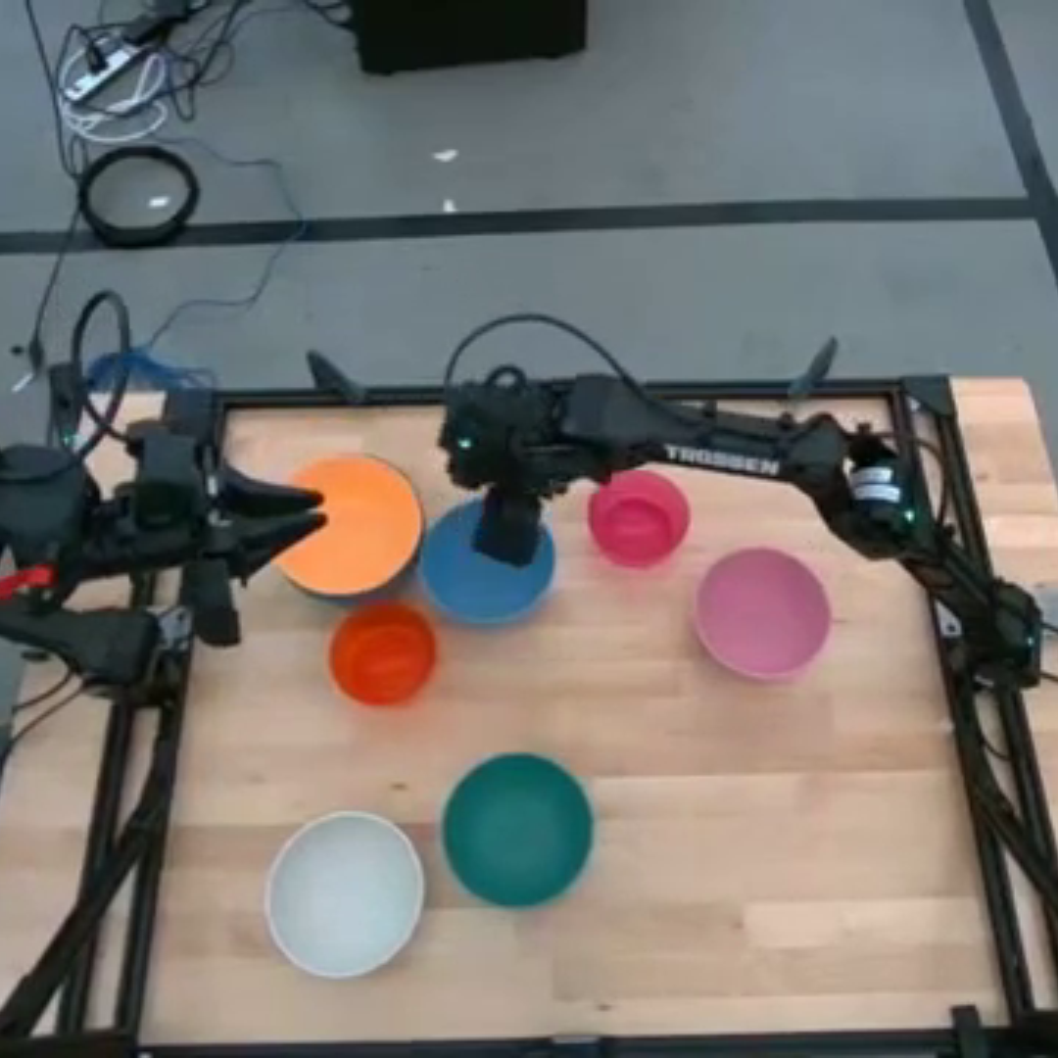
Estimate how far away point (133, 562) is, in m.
0.662
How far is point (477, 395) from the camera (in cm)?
78.9
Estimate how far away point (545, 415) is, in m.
0.800
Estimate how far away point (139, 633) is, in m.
0.918
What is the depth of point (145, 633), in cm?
92.8
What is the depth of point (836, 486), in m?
0.736
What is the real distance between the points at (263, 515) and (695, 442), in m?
0.344
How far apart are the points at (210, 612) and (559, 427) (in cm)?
30.5
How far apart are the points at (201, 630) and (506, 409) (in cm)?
30.7
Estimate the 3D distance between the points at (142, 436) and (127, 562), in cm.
9.1
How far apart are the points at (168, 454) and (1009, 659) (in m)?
0.777
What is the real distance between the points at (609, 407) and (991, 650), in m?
0.469
